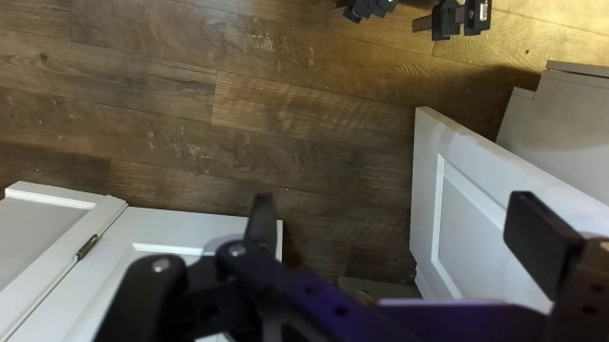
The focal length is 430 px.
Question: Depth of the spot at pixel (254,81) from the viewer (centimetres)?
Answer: Around 115.2 centimetres.

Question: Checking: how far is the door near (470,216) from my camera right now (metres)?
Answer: It's roughly 0.861 metres from the lens.

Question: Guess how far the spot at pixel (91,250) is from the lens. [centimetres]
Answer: It's about 101.1 centimetres away.

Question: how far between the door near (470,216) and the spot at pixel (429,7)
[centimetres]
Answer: Roughly 57.9 centimetres in a straight line.

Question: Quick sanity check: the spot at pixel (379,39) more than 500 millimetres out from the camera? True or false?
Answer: true

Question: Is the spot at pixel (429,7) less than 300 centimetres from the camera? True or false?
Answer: true

